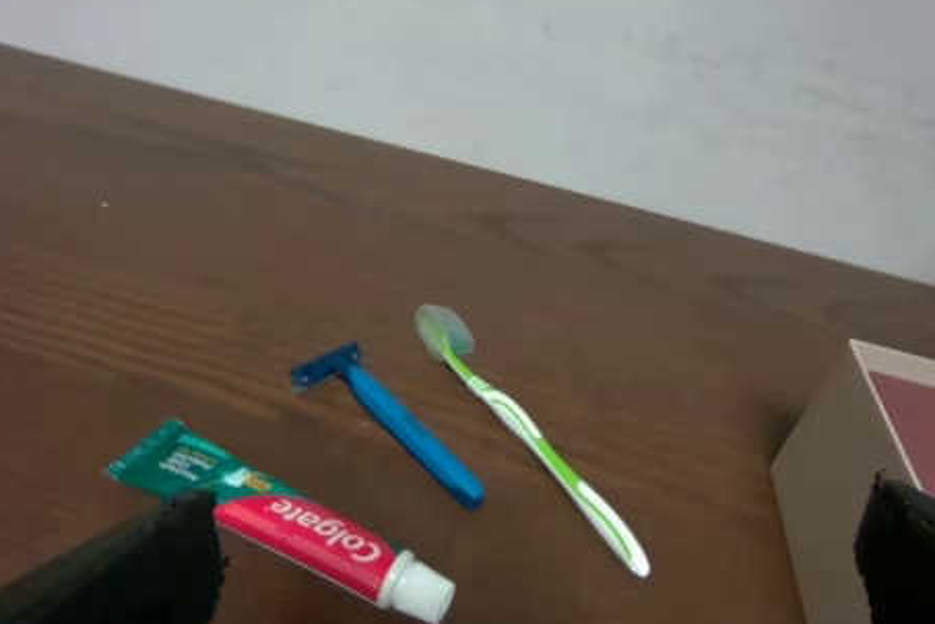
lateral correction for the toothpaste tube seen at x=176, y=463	left
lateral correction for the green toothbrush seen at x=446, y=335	left
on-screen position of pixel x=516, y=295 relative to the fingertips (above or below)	above
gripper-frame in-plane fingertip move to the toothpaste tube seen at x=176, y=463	5.7 inches left, 4.5 inches down
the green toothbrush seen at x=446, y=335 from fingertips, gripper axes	1.8 inches left, 4.8 inches down, 10.2 inches forward
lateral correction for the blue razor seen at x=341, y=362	left
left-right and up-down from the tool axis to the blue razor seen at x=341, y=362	3.8 inches left, 4.6 inches down
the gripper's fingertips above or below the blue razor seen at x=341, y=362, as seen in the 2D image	below
